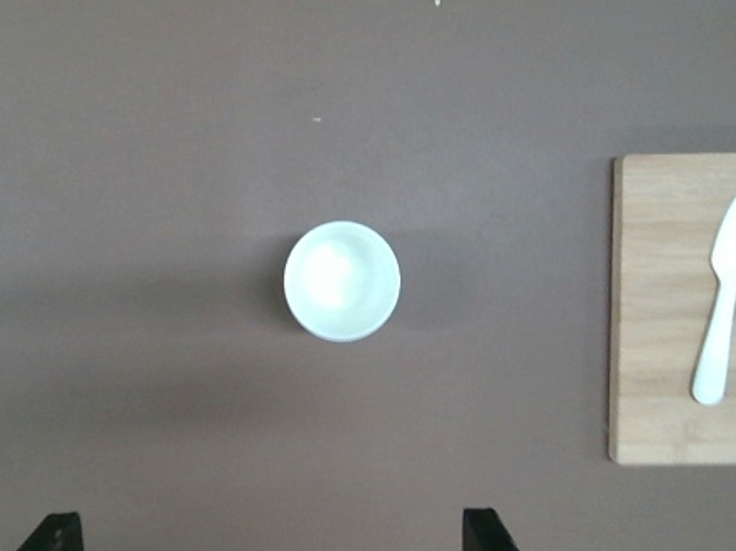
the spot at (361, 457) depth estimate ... 50.6 centimeters
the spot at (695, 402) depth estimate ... 51.1 centimeters
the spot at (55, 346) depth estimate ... 48.5 centimeters
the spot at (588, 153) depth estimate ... 50.9 centimeters
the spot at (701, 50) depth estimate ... 51.2 centimeters
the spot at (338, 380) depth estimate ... 50.2 centimeters
